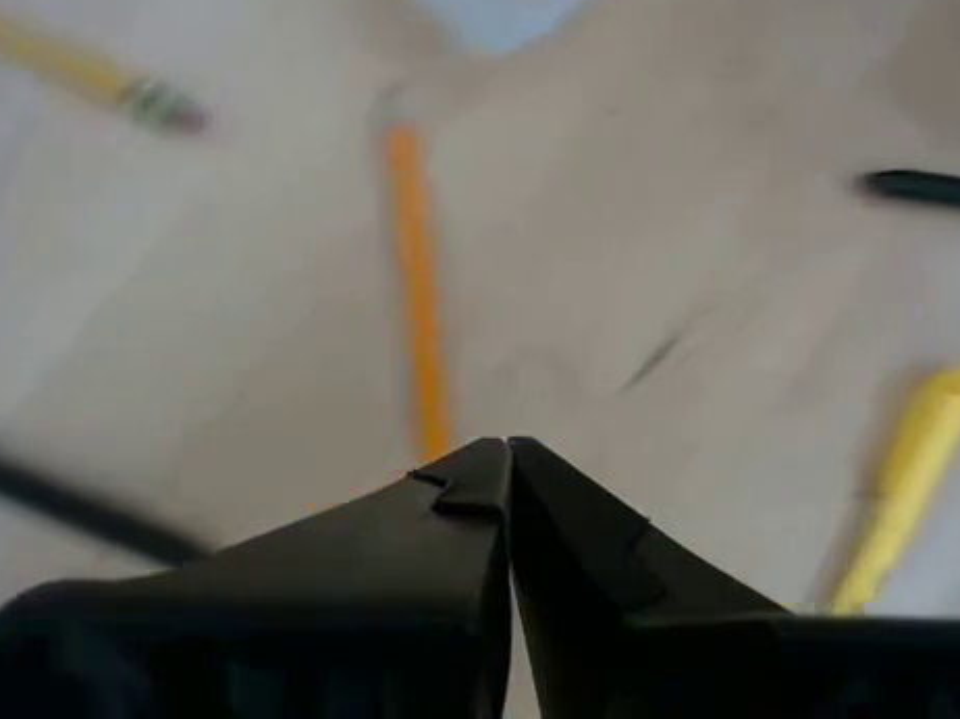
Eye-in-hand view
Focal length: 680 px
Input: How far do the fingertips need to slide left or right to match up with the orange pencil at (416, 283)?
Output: 1.2 cm to the left
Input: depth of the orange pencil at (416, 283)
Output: 20.7 cm
